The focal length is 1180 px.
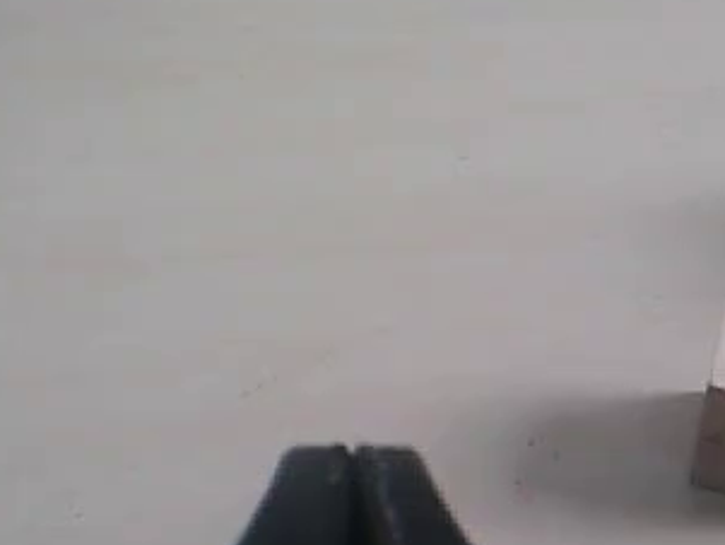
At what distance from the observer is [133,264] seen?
43.0 cm

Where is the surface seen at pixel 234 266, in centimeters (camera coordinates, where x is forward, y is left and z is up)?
(42.7, 4.6, 0.2)

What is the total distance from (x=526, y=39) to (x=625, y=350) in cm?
21.9

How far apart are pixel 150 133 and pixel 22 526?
0.689 feet

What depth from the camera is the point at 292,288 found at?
416 millimetres

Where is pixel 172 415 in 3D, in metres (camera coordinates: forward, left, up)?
(0.369, 0.059, -0.044)

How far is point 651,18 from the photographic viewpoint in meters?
0.57

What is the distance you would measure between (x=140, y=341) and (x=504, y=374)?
12.1cm

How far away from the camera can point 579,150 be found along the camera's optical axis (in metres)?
0.48

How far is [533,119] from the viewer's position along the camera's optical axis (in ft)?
1.65

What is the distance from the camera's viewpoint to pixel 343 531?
0.10 m

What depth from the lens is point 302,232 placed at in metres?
0.44

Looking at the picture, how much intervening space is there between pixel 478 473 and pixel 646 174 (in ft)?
0.57

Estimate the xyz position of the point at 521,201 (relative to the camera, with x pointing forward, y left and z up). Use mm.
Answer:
(454, -61, 27)

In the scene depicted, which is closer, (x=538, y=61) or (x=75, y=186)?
(x=75, y=186)

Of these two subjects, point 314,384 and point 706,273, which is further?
point 706,273

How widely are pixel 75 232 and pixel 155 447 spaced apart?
120 mm

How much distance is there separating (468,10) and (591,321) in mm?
238

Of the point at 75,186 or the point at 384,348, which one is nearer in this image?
the point at 384,348

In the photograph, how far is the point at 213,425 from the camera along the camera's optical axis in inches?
14.37

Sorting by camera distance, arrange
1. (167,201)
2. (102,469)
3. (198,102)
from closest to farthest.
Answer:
1. (102,469)
2. (167,201)
3. (198,102)

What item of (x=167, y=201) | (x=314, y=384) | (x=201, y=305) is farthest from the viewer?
(x=167, y=201)

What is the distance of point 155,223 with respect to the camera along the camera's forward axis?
17.72 inches
